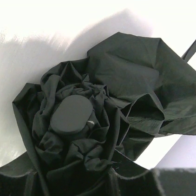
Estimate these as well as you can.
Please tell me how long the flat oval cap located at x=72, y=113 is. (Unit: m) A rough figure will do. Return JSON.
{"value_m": 0.02}
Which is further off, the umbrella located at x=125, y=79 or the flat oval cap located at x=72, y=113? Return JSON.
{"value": "umbrella"}
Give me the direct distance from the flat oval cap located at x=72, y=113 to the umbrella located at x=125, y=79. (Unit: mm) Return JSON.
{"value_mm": 61}
